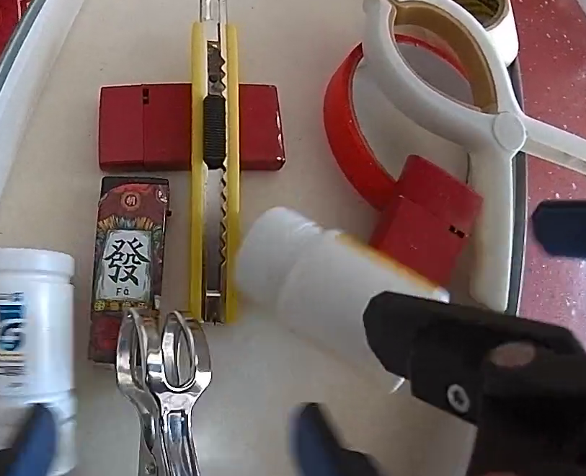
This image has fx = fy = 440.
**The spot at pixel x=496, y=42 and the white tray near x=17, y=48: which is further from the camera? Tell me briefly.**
the spot at pixel x=496, y=42

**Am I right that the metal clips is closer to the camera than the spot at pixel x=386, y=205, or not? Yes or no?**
yes

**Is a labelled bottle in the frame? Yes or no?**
yes

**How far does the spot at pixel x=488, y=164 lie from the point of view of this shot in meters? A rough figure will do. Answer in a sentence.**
I'd estimate 0.16 m.

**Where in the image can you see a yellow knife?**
x=213, y=146

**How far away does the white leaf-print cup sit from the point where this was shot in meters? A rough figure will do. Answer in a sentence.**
I can't tell, because I don't see any white leaf-print cup.

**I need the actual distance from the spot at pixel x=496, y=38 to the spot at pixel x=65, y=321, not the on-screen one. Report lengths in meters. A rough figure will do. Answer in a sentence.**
I get 0.21 m.

